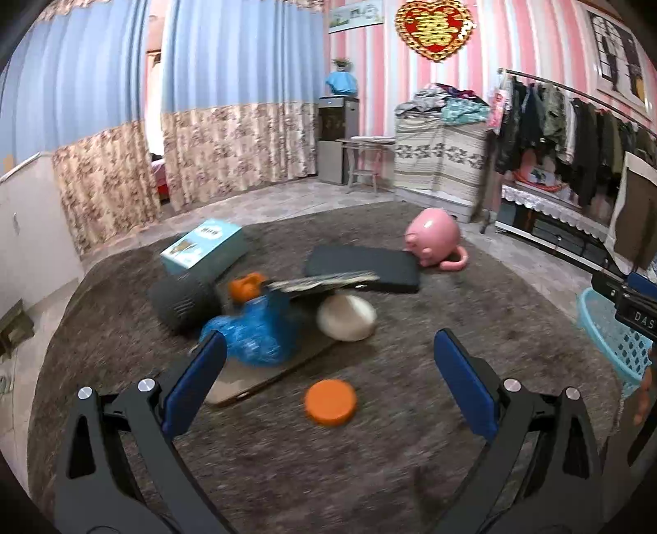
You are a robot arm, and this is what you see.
The distance from the camera to pixel 145,226 comes out to 5.9 feet.
The distance from the camera to pixel 198,120 comes out to 6.0 feet.
The distance from the camera to pixel 239,202 comes out to 7.5 feet.
The distance from the camera to pixel 182,150 comes out to 6.1 feet.
